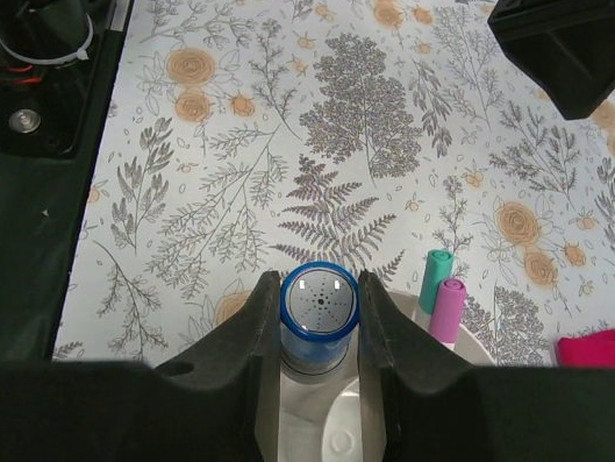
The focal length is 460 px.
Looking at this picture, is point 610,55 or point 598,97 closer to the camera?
point 610,55

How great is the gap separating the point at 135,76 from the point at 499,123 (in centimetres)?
32.0

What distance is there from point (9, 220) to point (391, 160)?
0.920ft

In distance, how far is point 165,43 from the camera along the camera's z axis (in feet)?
1.26

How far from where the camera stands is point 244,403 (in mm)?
69

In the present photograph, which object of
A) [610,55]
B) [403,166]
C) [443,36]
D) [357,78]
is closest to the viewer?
[610,55]

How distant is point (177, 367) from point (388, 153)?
330mm

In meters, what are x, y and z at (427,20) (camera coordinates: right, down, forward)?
(0.121, -0.213, 0.452)

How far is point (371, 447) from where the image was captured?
0.10 meters

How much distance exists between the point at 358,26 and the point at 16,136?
0.30 metres

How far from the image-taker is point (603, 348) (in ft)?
1.05

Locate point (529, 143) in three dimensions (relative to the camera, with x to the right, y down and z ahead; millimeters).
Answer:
(206, -81, 412)

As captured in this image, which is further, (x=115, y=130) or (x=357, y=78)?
(x=357, y=78)

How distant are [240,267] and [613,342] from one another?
0.909 feet

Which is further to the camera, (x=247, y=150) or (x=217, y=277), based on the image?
(x=247, y=150)

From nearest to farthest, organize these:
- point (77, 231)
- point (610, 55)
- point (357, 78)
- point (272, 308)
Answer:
point (272, 308), point (610, 55), point (77, 231), point (357, 78)

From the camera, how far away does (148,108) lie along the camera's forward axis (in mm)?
357

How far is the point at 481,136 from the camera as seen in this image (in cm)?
40.5

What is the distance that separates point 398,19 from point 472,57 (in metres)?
0.08

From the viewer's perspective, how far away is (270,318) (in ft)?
0.34

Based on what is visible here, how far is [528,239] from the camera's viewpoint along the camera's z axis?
0.37 meters

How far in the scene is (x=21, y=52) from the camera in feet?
1.08

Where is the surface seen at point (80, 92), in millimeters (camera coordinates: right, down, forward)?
(-171, -104, 348)
